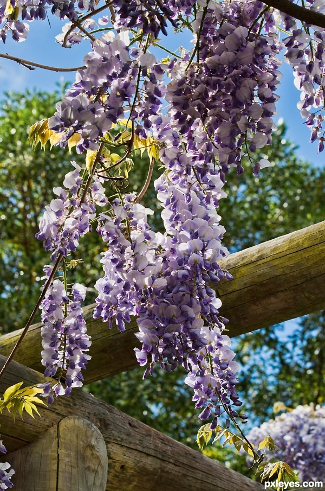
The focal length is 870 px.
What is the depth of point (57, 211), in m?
1.307
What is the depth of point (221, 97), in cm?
120.2
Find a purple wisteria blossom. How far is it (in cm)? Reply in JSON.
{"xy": [64, 337], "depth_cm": 137.3}
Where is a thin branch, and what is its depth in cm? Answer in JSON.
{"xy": [92, 172], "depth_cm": 130.2}
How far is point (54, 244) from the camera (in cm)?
129.0
